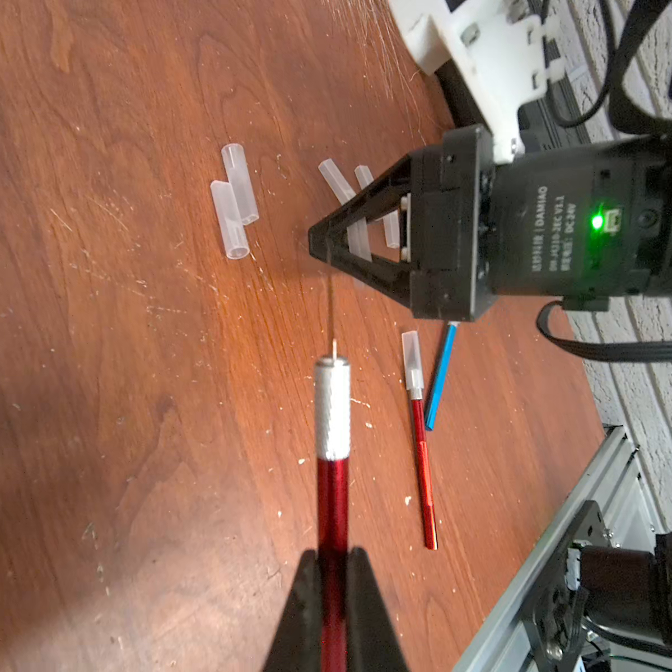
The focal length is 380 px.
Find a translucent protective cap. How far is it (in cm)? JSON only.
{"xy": [234, 236], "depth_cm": 20.3}
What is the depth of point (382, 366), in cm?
27.0
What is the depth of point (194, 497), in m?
0.172
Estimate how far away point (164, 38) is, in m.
0.216
